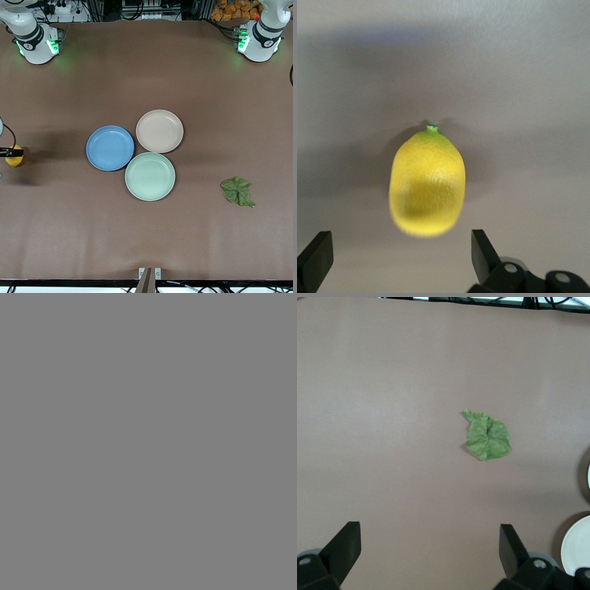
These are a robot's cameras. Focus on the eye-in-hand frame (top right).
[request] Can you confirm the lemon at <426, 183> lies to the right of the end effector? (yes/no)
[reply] yes
